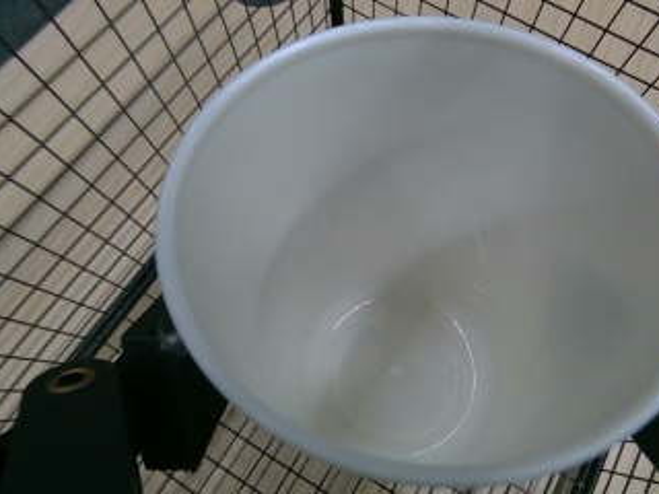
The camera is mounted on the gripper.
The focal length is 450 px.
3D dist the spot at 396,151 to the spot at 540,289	37 mm
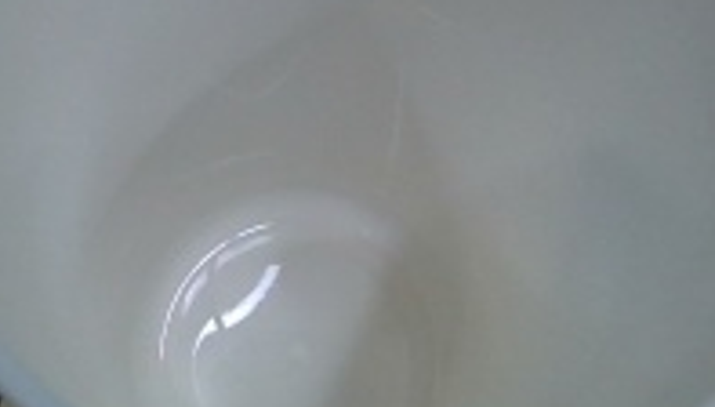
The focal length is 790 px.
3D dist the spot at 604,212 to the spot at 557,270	10 mm
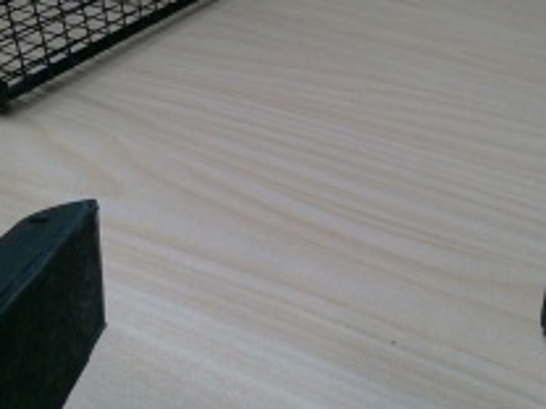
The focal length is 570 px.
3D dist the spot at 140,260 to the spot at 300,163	77 mm
